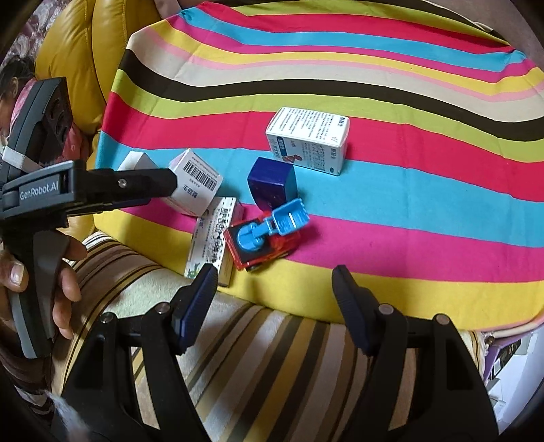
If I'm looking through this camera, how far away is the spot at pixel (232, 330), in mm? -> The depth of the spot at pixel (232, 330) is 118 millimetres.
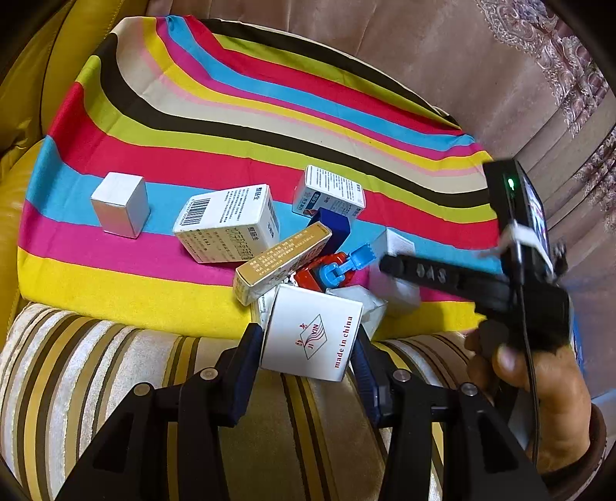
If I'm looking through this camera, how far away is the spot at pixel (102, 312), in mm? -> The depth of the spot at pixel (102, 312) is 130 millimetres.
